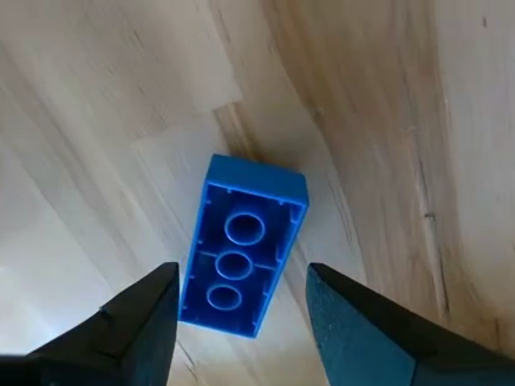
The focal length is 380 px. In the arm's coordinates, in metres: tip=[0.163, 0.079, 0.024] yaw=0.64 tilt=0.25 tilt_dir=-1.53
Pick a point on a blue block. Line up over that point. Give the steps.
Blue block: pixel (240, 246)
Spot straight below the gripper: (253, 242)
Gap right in the image ~ -0.005 m
Gap up in the image ~ -0.003 m
Image right, in the arm's axes = (cos(yaw), sin(yaw)) = (cos(0.64), sin(0.64)) = (0.802, 0.597)
Image up, in the arm's axes = (-sin(yaw), cos(yaw)) = (-0.597, 0.802)
Move = gap right * image right + gap up * image up = -0.005 * (0.802, 0.597) + (-0.003) * (-0.597, 0.802) = (-0.002, -0.005) m
Goal = tip + move = (0.163, 0.079) + (-0.002, -0.005) = (0.161, 0.074) m
Distance to move = sqrt((-0.002)**2 + (-0.005)**2) = 0.005 m
Lined up to begin with (within 0.02 m)? 0.005 < 0.02, so yes
